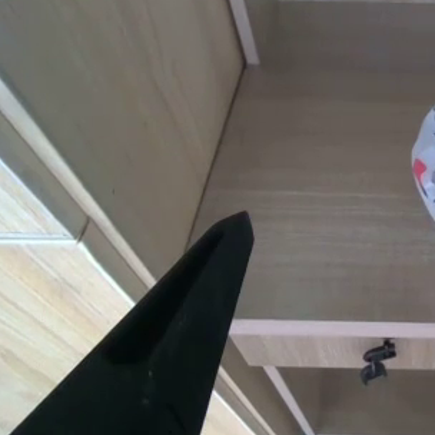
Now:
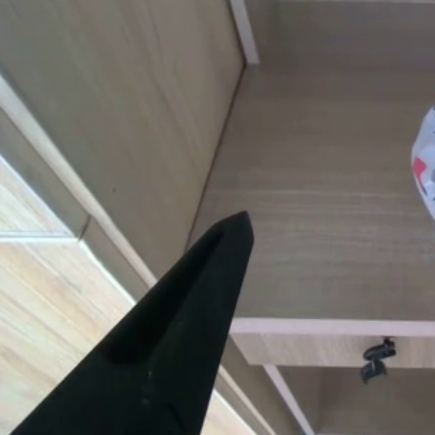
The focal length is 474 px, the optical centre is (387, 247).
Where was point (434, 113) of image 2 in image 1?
[434, 114]
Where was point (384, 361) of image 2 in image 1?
[384, 362]
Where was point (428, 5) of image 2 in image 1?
[428, 5]
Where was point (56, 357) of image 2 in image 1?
[56, 358]
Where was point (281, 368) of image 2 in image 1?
[281, 369]
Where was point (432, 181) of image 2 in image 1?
[433, 182]
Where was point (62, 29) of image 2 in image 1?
[61, 30]
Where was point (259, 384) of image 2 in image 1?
[259, 385]
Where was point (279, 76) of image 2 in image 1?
[279, 77]
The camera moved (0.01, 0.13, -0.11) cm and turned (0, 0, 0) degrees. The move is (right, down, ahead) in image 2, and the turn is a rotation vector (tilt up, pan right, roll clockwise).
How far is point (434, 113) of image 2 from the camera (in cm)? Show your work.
Same point in image 1: (434, 114)
Lens distortion: small
Without the rotation = (434, 114) rotated by (0, 0, 0) degrees = (434, 114)
Shift in y = 114 − 113 = 1 px, too small to triangulate
Depth by eye ≈ 38.2 cm
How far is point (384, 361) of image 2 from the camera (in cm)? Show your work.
Same point in image 1: (384, 362)
Lens distortion: small
Without the rotation = (384, 362) rotated by (0, 0, 0) degrees = (384, 362)
Shift in y = 362 − 361 = 1 px, too small to triangulate
Depth by eye ≈ 48.2 cm
